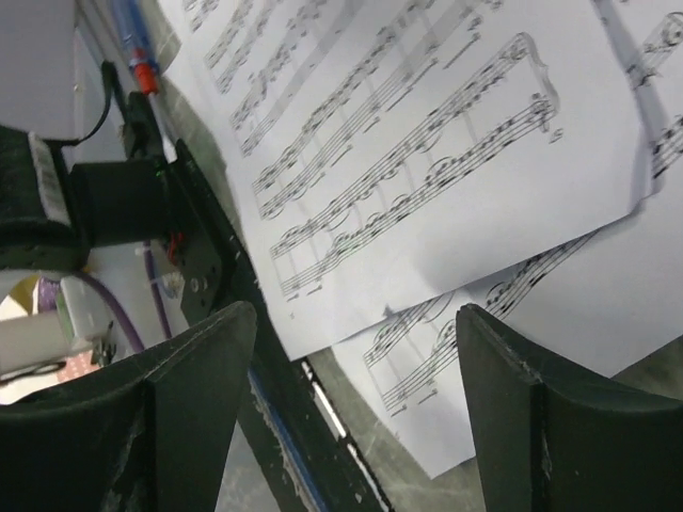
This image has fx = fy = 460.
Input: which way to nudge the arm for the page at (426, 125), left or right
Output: In the photo, the page at (426, 125) is found to the right of the gripper.
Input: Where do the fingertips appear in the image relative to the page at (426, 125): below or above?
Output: The fingertips appear below the page at (426, 125) in the image.
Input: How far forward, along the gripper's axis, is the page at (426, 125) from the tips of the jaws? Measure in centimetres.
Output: Along the gripper's pointing direction, the page at (426, 125) lies ahead of the fingertips by 7.0 centimetres.
